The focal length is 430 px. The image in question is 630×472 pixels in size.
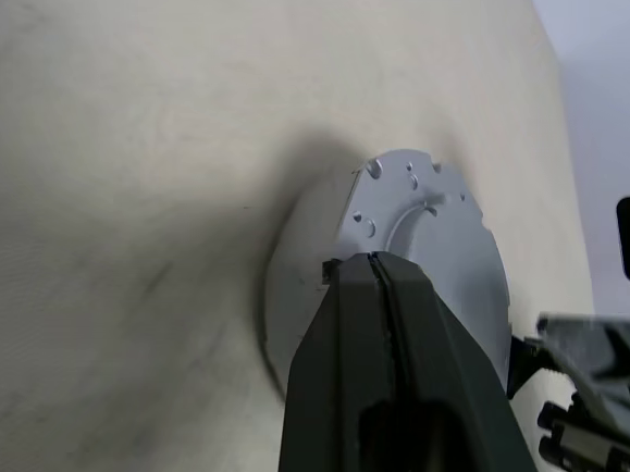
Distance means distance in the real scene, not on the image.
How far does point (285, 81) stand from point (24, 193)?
9.4 cm

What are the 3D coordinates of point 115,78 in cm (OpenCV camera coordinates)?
(-4.9, -3.9, 10.5)

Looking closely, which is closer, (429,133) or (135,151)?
(135,151)

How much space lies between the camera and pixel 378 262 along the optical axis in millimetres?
88

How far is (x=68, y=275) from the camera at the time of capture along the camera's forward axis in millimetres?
93

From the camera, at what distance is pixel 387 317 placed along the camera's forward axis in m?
0.071

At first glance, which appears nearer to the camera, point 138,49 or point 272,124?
point 138,49

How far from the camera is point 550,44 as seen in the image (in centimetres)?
60.9

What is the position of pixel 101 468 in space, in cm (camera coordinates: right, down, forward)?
(-4.6, 5.0, 9.3)

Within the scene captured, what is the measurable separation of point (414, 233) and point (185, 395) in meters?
0.074

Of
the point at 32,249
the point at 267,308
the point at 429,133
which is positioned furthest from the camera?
the point at 429,133

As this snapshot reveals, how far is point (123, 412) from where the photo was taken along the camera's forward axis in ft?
0.320

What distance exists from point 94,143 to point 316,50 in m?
0.101

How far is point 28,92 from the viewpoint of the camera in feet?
0.299

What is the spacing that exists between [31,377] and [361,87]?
162 millimetres

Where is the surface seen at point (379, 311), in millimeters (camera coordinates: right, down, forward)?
(11, 12, 70)

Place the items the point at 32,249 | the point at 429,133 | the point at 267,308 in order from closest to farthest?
the point at 32,249 → the point at 267,308 → the point at 429,133

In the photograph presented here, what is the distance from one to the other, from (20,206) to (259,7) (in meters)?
0.104

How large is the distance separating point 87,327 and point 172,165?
0.045 meters

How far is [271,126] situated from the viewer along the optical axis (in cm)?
14.5

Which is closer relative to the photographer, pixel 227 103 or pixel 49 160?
pixel 49 160

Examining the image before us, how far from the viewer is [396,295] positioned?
7.3 cm

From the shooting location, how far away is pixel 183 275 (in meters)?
0.112
